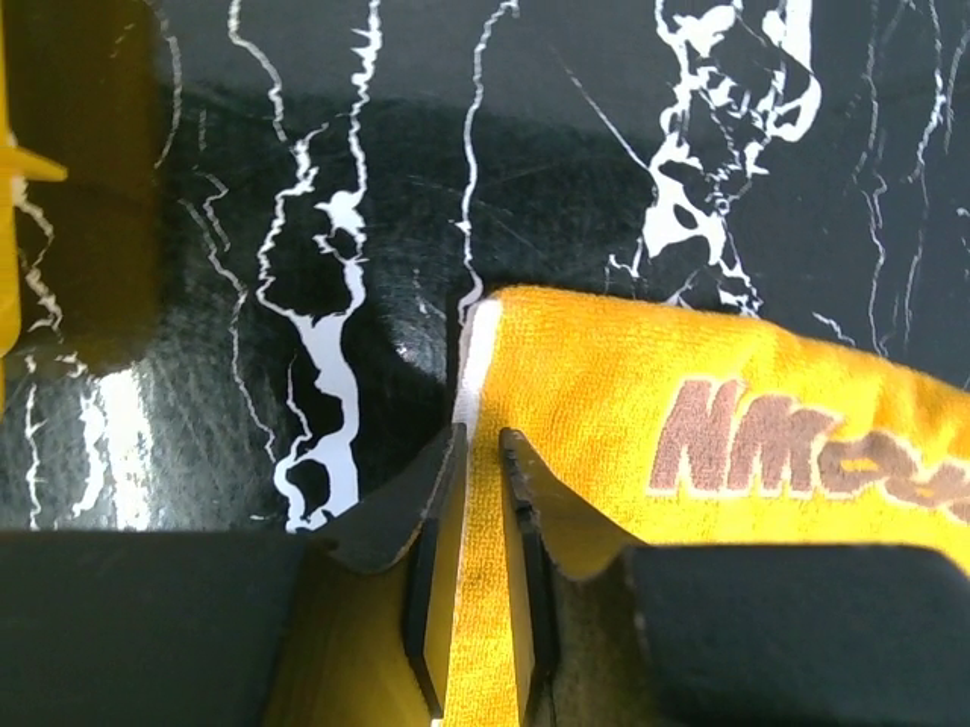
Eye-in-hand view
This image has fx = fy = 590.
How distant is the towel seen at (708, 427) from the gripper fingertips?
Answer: Around 0.069 meters.
